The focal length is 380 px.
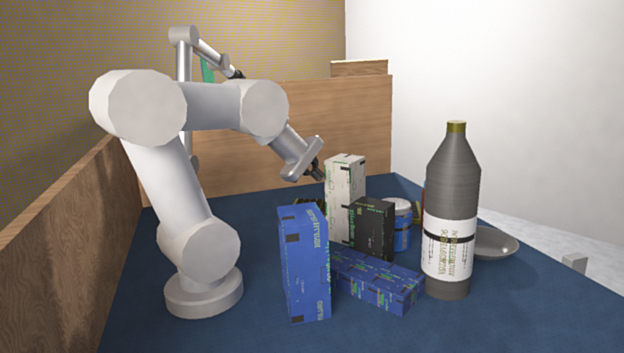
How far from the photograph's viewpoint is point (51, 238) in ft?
1.58

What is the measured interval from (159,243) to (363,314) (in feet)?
1.25

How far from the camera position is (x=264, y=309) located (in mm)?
672

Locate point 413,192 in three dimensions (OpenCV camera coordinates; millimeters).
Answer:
(317, 50, 1195)

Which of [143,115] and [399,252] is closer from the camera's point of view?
[143,115]

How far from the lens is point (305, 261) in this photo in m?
0.60

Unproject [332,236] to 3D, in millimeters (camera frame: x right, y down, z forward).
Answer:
(50, 142, 901)

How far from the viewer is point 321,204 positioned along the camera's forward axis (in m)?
1.10

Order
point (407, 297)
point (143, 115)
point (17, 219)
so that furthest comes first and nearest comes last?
point (407, 297) → point (143, 115) → point (17, 219)

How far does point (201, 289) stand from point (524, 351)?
0.52m

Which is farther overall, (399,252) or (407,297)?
(399,252)

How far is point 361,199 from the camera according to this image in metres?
0.79

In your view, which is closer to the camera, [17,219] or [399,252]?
[17,219]

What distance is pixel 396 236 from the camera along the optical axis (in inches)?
32.36

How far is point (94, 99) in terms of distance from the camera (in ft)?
1.81

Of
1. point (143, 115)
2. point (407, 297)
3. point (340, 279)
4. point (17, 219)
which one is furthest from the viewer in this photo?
point (340, 279)

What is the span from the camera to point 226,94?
2.171ft

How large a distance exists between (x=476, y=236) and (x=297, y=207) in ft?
1.54

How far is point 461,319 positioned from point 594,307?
230 mm

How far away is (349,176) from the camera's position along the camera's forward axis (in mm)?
830

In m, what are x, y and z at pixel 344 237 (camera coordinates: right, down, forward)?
(0.076, 0.142, 0.881)

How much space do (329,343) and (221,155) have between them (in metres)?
0.81

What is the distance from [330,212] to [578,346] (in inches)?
19.89
